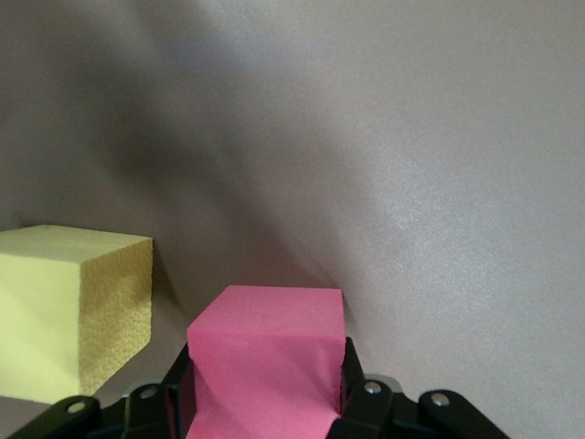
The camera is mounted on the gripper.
Question: Tell me the distance between the surface at x=340, y=267 and the surface at x=221, y=386.
Answer: 80mm

Question: Tell me the distance between the surface at x=263, y=172 and the surface at x=256, y=64.
Answer: 52mm

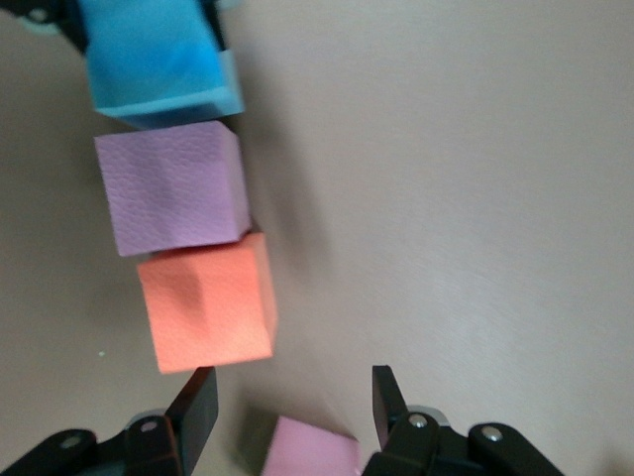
Question: Tell me the distance between the surface at x=524, y=358 and the surface at x=402, y=206.
Answer: 133mm

Question: Tell me the distance between the surface at x=529, y=261 and the surface at x=328, y=203.
Answer: 136mm

